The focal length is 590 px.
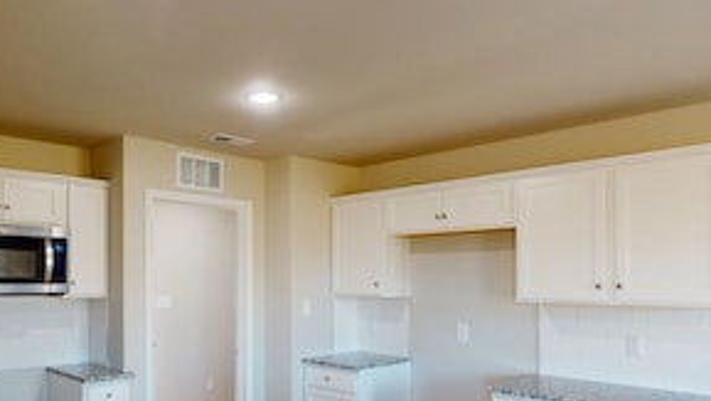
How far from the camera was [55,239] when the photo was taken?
3408 mm

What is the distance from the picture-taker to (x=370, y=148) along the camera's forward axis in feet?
14.4

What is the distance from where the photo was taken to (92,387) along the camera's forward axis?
3247 mm

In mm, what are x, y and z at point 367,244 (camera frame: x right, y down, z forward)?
(61, 353, 4437)

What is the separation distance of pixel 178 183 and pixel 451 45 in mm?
2248

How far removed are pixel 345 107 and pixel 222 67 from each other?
840 millimetres

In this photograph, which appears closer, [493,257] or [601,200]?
[601,200]

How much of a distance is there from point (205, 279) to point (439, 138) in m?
2.95

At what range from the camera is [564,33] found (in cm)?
245

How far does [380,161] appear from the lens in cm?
482

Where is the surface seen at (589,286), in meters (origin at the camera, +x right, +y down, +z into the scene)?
(1.24, 0.50, 3.39)

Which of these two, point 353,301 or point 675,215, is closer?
point 675,215

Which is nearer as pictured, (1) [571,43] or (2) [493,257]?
(1) [571,43]

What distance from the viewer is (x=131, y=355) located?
11.7 feet

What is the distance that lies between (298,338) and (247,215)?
1.01 metres

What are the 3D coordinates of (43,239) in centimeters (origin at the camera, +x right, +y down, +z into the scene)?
(-189, 24, 334)

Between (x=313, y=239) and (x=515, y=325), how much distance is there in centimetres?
157

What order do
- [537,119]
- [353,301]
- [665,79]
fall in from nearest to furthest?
[665,79], [537,119], [353,301]

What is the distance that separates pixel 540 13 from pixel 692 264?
64.8 inches

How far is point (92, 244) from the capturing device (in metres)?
3.65

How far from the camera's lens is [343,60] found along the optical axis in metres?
2.60

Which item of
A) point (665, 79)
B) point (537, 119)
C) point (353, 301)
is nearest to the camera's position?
point (665, 79)

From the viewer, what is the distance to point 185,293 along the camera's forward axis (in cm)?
567
